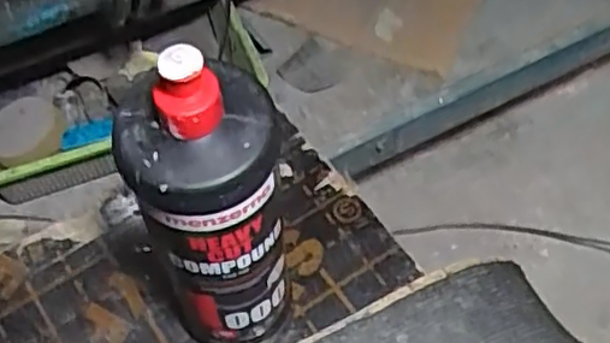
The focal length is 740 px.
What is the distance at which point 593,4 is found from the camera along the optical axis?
959 mm

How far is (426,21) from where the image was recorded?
981mm

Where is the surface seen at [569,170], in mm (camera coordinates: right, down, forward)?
(283, 0, 808)

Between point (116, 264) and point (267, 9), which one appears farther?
point (267, 9)

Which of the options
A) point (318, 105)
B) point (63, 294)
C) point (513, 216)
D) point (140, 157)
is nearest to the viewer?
point (140, 157)

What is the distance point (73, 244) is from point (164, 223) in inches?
9.66

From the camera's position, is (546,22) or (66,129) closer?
(66,129)

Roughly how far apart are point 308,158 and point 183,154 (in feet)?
0.926

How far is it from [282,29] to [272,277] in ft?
1.833

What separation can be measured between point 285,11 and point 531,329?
0.547 metres

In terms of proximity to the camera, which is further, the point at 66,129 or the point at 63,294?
the point at 66,129

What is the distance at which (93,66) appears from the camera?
0.854 meters

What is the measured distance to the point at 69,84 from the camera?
83.1 cm

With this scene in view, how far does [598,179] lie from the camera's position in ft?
2.622

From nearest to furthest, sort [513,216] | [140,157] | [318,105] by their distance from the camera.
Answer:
[140,157] < [513,216] < [318,105]

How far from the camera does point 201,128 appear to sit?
33.5 cm

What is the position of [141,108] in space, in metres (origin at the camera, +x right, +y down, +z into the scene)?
(-0.078, -0.029, 0.352)

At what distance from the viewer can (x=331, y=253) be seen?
1.869ft

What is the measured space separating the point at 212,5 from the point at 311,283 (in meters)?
0.371

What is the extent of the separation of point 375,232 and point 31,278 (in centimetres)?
27.0

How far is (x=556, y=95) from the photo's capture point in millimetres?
866

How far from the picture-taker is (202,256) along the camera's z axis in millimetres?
391

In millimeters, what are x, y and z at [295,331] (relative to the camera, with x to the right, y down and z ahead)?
(-7, 117, 537)
